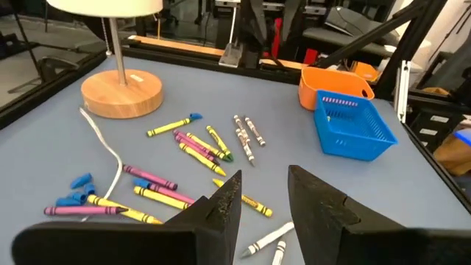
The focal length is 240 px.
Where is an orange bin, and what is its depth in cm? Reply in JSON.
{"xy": [335, 81], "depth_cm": 57.6}
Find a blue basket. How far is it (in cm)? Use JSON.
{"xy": [363, 143], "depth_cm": 38.3}
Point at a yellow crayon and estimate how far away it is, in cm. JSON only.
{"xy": [97, 201], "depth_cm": 27.2}
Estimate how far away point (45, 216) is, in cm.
26.2
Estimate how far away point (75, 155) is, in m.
0.336
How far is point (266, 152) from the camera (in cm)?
40.0
